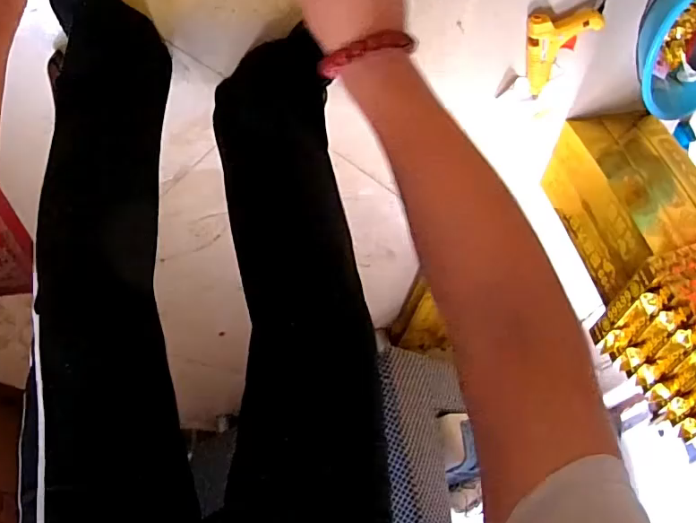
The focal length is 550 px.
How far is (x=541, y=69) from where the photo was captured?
3.181 ft

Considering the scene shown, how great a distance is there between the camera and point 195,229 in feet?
3.50

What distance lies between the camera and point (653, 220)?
0.98 metres

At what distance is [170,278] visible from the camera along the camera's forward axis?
120.2 centimetres

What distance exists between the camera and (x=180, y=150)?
3.021 ft

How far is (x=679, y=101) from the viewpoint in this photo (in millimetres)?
1070

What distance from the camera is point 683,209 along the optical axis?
99.0 centimetres

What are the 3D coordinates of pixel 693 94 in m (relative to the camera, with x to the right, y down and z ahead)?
(0.840, -0.328, 1.066)

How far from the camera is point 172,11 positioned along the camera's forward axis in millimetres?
696

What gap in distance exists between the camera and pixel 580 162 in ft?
3.65
